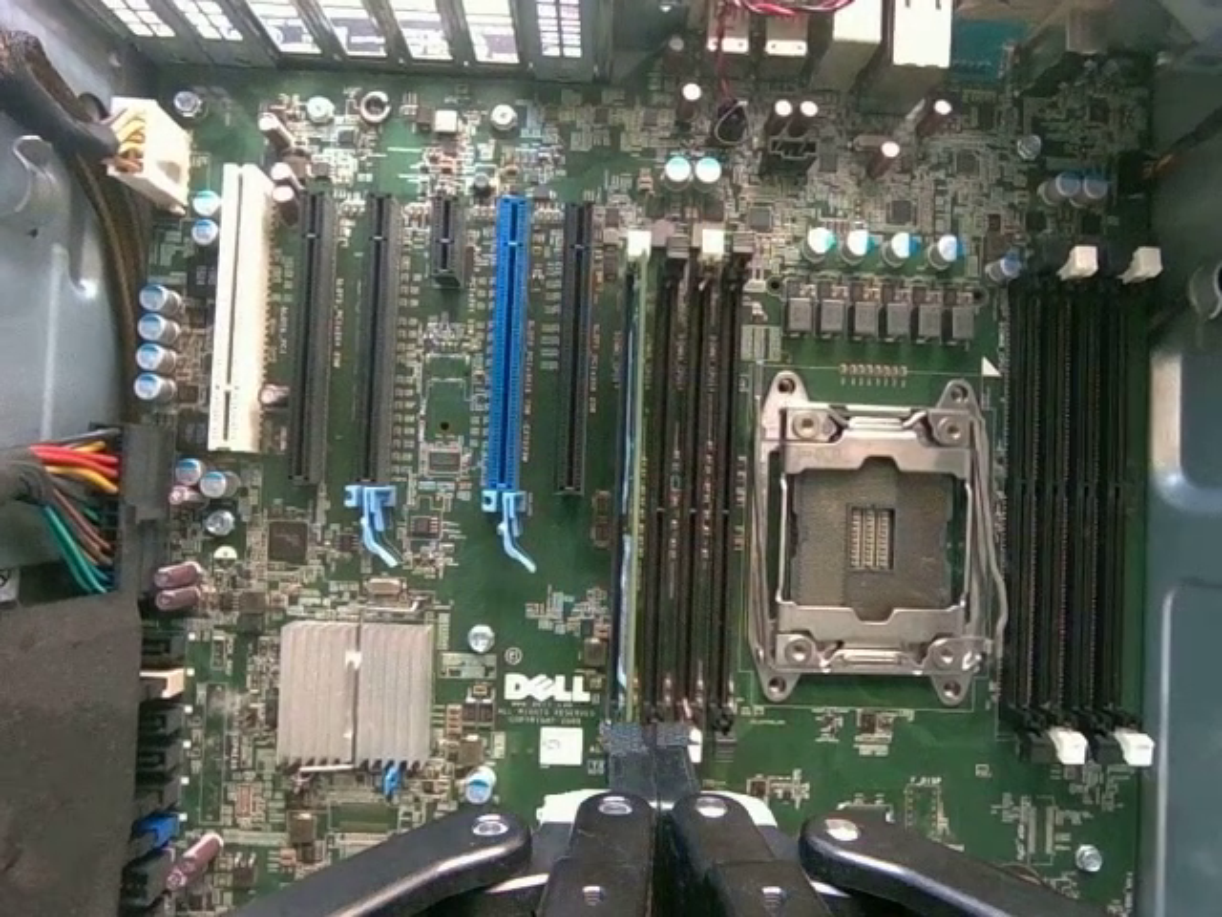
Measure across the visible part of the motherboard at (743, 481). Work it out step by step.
True size: about 30.6 cm
Endpoints: (176, 481), (1138, 481)
Apparent size = 1138 - 176 = 962 px
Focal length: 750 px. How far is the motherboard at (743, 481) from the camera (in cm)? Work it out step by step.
Depth = focal length * true size / apparent size = 750 * 30.6 / 962 = 23.9 cm
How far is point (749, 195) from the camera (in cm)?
24.4
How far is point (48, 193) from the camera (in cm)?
19.5
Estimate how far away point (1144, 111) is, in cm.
24.9
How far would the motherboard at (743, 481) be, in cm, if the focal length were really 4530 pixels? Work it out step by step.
Depth = focal length * true size / apparent size = 4530 * 30.6 / 962 = 144.1 cm
